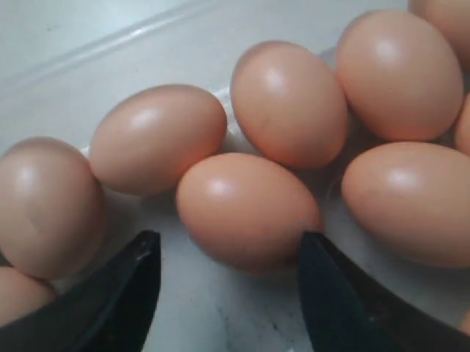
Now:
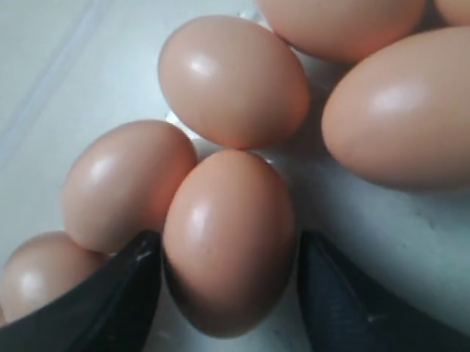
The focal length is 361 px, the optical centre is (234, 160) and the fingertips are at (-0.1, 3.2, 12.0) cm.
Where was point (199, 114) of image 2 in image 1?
[264, 116]
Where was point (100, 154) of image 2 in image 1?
[149, 105]
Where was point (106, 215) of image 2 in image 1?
[130, 158]
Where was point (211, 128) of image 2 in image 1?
[263, 132]
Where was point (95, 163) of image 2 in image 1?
[140, 110]
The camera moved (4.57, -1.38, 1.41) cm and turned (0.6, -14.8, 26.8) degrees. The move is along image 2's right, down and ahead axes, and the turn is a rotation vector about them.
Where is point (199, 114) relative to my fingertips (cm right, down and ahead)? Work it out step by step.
Same point in image 1: (264, 116)
Lens distortion: small
Without the rotation = (264, 116) rotated by (-0.6, 14.8, -26.8) degrees = (334, 86)
Disparity in x = 334 - 199 = 135 px
Pixels from centre = 334 - 234 = 100 px
Depth = (focal length × move right - pixels from centre × move ahead) / disparity = (361 × 4.57 - 100 × 1.41) / 135 = (1649.77 - 141) / 135 = 1508.77 / 135 = 11.2 cm
Right of the camera = (x - centre x) × depth / focal length = (199 - 234) × 11.2 / 361 = -1.1 cm
Down from the camera = (y - centre y) × depth / focal length = (114 - 160) × 11.2 / 361 = -1.4 cm
From the fingertips = (right, down, depth) - fingertips = (-1.1, -1.4, 11.2) - (-0.1, 3.2, 12.0) = (-1.0, -4.6, -0.8) cm
Between the fingers? no
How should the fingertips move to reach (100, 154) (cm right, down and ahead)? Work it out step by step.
Same point in image 1: (149, 105)
Lens distortion: small
Without the rotation = (149, 105) rotated by (-0.6, 14.8, -26.8) degrees = (226, 132)
Disparity in x = 226 - 100 = 126 px
Pixels from centre = 226 - 234 = -8 px
Depth = (focal length × move right - pixels from centre × move ahead) / disparity = (361 × 4.57 - (-8) × 1.41) / 126 = (1649.77 - (-11.28)) / 126 = 1661.05 / 126 = 13.2 cm
Right of the camera = (x - centre x) × depth / focal length = (100 - 234) × 13.2 / 361 = -4.9 cm
Down from the camera = (y - centre y) × depth / focal length = (154 - 160) × 13.2 / 361 = -0.2 cm
From the fingertips = (right, down, depth) - fingertips = (-4.9, -0.2, 13.2) - (-0.1, 3.2, 12.0) = (-4.8, -3.4, 1.2) cm
Between the fingers? no
